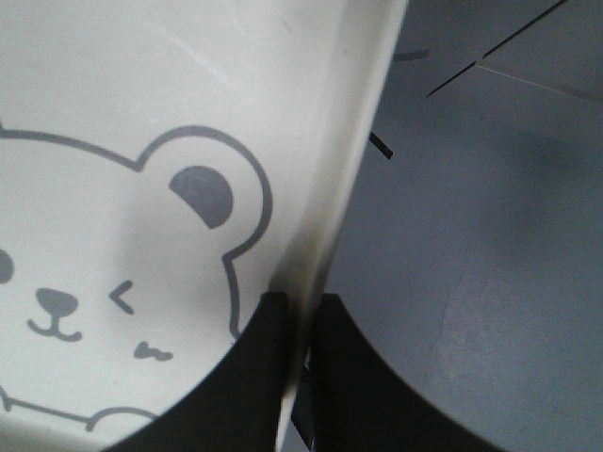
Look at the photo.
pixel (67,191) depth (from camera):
5.0 in
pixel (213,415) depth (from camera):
2.6 in
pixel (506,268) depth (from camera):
41.4 in
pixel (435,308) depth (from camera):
42.1 in
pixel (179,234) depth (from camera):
5.0 in
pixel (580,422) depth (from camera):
36.6 in
